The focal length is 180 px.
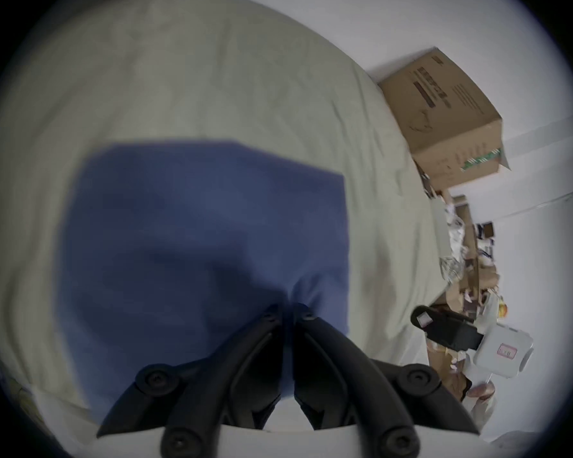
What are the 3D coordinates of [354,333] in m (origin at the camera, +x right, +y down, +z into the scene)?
(0.085, 0.132, 0.195)

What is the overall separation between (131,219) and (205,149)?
7.9cm

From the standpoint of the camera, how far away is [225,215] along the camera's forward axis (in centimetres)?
13.2

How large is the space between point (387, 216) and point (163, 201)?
0.328m

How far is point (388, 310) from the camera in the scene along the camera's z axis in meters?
0.253

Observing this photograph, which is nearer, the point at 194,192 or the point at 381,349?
the point at 194,192

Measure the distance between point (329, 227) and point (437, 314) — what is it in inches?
8.74

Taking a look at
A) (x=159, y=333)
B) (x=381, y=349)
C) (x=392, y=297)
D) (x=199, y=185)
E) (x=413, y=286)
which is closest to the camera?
(x=159, y=333)

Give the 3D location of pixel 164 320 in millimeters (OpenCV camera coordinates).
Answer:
(-81, 60, 93)

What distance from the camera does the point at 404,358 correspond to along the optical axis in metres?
0.255

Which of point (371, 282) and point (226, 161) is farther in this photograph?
point (371, 282)

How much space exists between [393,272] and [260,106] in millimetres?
323

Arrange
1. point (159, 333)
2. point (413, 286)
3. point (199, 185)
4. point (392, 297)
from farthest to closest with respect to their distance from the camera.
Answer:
1. point (413, 286)
2. point (392, 297)
3. point (199, 185)
4. point (159, 333)

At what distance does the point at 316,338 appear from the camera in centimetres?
7.0

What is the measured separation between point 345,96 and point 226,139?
35.4cm

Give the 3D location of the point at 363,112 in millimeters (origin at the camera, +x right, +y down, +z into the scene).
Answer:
(193, -293, 374)

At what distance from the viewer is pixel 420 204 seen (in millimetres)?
501

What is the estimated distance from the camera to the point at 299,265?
0.163 metres

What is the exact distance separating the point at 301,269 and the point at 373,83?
1.047 m

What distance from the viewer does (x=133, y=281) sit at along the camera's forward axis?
8.6 cm

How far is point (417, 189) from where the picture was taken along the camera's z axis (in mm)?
520

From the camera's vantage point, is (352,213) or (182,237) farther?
(352,213)

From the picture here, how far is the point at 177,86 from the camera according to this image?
0.404 ft
